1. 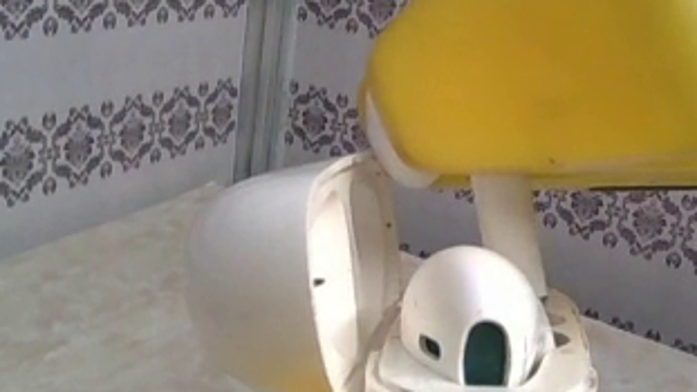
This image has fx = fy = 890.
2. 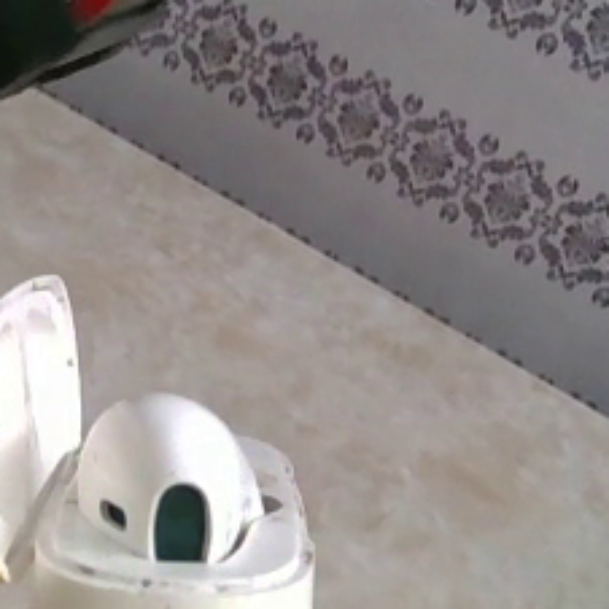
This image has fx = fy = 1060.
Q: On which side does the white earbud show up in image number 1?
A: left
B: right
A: B
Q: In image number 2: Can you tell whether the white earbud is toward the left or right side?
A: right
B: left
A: B
